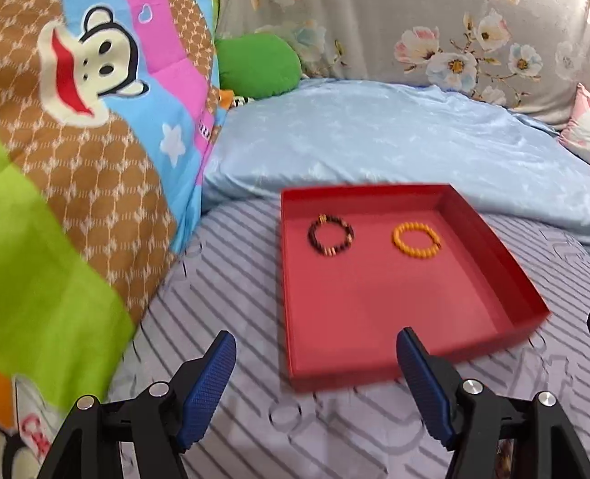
### Which one is more in the foreground, the spot at (326, 212) or the spot at (329, 285)?
spot at (329, 285)

### I'd like the distance from the camera to the spot at (187, 302). Give it in cm.
27.8

### Can you tell if the spot at (344, 100) is more than 200 cm away from the camera? Reply YES or NO.
NO

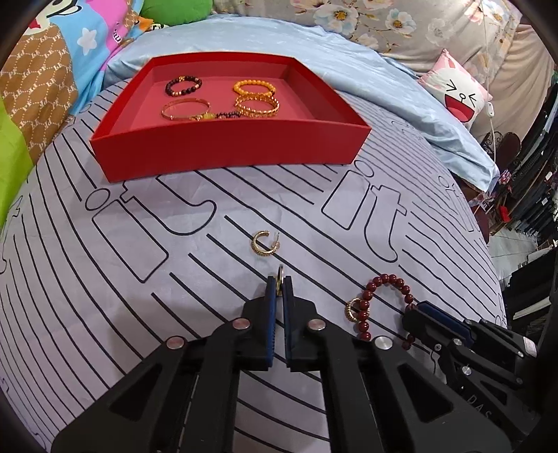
### Which one is more in the foreground, the spot at (153, 174) or the spot at (346, 350)?
spot at (346, 350)

### I'd like the distance from the camera to the spot at (264, 280). Give it in cm.
13.5

### Can you tell if the spot at (107, 177) is more than 8.1 cm away from the camera? Reply YES or NO.
YES

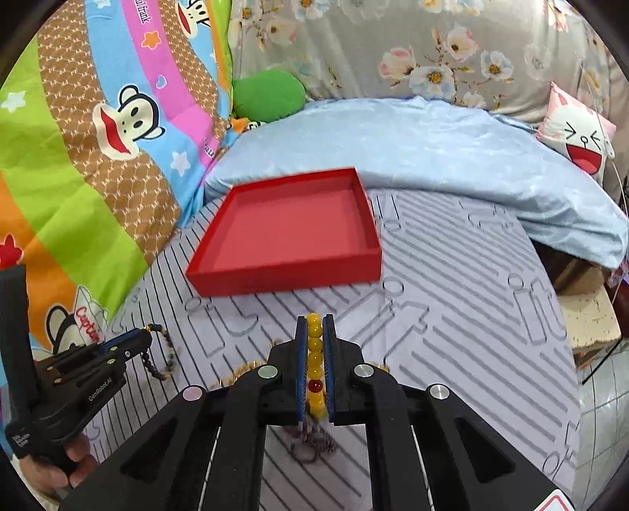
### Which one is more in the foreground, the spot at (495, 113) or the spot at (140, 119)?
spot at (140, 119)

### I'd like the distance from the camera to the spot at (308, 188). Give it in cm.
45.0

### Can you tell if the spot at (109, 322) is more than 60 cm away from the camera? Reply YES or NO.
NO

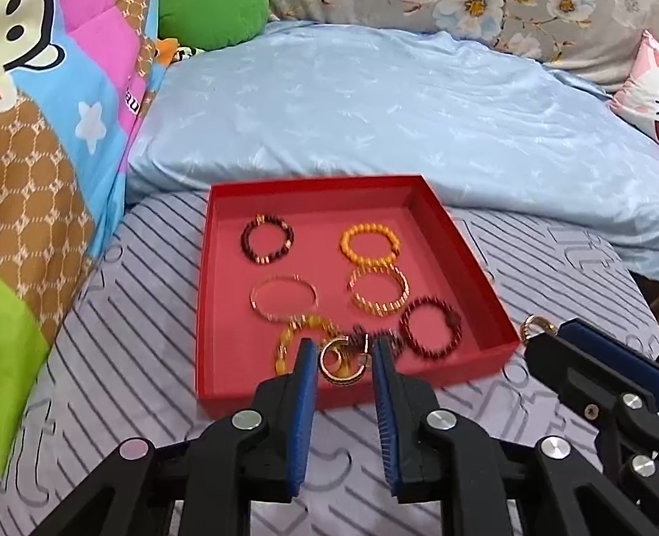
### Which one is more in the foreground, the spot at (118, 307) or the spot at (131, 461)?
spot at (131, 461)

### I'd like the distance from the camera to the spot at (152, 249). Give it in cm.
38.0

### Can you tell if the spot at (340, 127) is more than 100 cm away from the camera? Reply YES or NO.
NO

